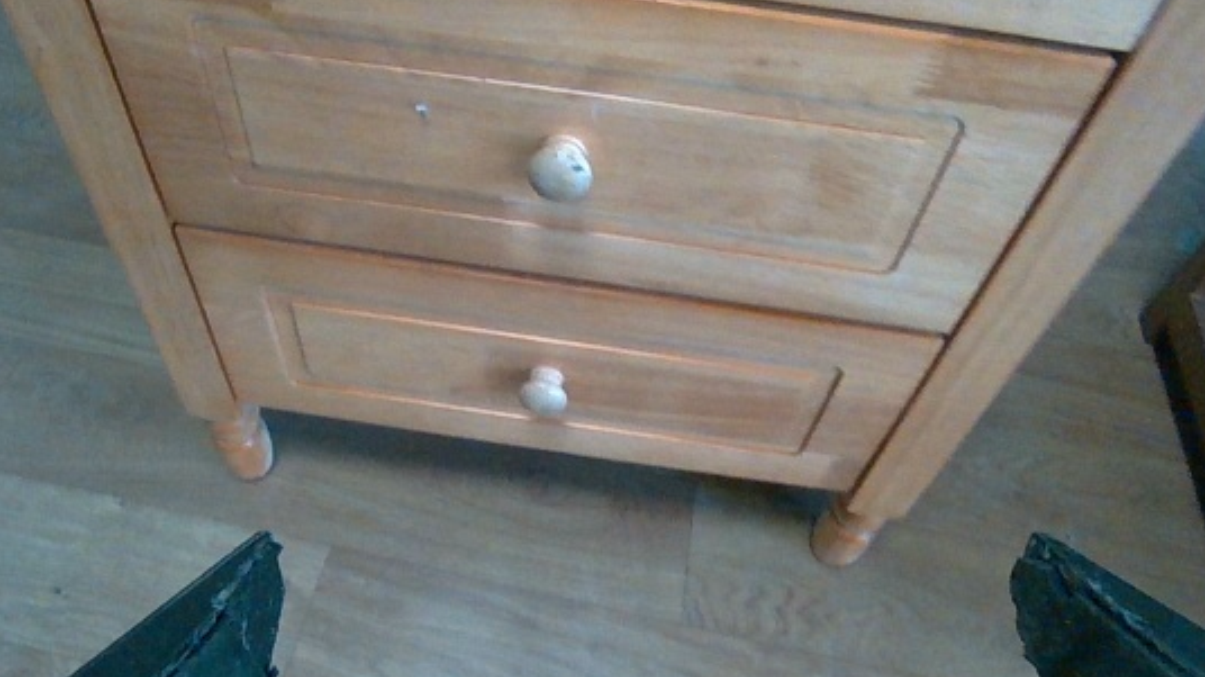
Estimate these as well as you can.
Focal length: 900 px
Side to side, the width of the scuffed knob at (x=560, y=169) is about 24 millimeters.
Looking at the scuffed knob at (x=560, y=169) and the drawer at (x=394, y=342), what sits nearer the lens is the scuffed knob.
